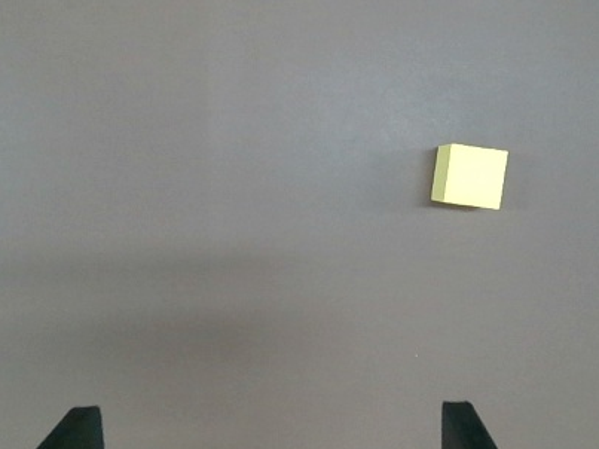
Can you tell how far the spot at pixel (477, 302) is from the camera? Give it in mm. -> Looks like 666 millimetres.
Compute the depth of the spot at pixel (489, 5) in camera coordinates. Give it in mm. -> 630 millimetres, roughly.
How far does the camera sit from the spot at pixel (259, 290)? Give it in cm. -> Its depth is about 66.6 centimetres.
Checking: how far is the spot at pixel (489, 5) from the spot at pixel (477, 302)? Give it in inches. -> The distance is about 13.3 inches.
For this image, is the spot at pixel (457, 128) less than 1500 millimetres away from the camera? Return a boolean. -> True
